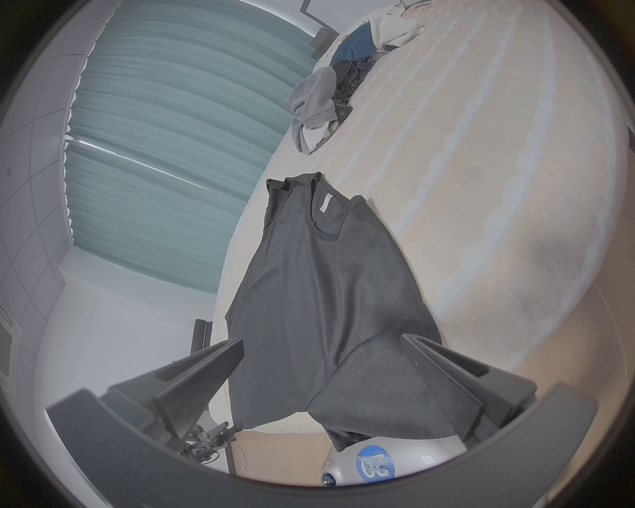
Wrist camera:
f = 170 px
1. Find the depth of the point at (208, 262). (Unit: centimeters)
around 204.7 cm
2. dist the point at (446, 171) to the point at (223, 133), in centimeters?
around 172.2 cm
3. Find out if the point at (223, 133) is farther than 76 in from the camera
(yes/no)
no
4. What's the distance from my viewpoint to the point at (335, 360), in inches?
around 6.0 in
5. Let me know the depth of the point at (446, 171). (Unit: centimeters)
around 12.3 cm
